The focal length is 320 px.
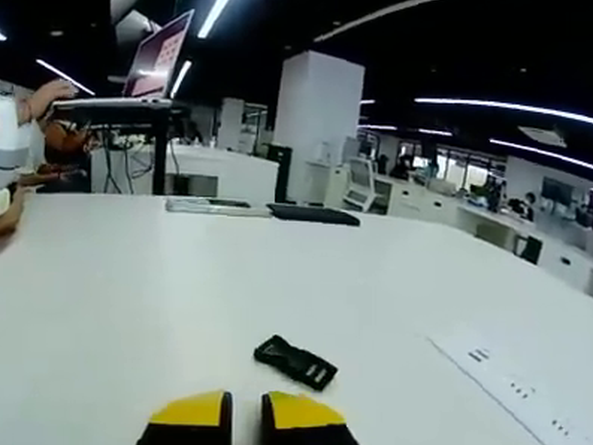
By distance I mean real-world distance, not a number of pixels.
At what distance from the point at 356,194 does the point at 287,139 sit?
75.87 inches

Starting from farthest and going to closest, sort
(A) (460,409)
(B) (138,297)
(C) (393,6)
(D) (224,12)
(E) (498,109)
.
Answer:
(E) (498,109)
(D) (224,12)
(C) (393,6)
(B) (138,297)
(A) (460,409)

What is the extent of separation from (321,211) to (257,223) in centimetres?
16.8

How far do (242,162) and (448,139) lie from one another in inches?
173.66

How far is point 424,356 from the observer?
178 mm

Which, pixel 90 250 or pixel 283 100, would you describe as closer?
pixel 90 250

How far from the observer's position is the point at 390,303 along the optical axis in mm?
248

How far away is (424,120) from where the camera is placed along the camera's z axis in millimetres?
5136

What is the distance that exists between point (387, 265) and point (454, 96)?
524.2 cm

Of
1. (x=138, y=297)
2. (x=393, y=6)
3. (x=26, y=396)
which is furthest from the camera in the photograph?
(x=393, y=6)

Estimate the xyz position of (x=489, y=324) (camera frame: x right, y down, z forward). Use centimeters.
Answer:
(17.9, 8.5, 23.7)

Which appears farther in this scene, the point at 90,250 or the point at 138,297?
the point at 90,250

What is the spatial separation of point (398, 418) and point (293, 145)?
4.77 m

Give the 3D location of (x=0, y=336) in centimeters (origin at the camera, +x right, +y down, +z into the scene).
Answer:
(-15.5, 5.7, 10.3)

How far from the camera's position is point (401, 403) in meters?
0.13

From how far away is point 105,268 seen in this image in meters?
0.21

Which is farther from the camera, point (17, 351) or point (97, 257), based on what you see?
point (97, 257)

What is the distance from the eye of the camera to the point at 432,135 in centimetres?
512.4

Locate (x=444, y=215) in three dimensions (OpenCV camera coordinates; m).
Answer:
(1.222, -0.081, 2.395)

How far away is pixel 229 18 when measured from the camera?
3.75 m

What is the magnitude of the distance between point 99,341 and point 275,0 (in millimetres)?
4192

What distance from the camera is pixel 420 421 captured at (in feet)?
0.39

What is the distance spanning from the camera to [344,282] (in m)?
0.28
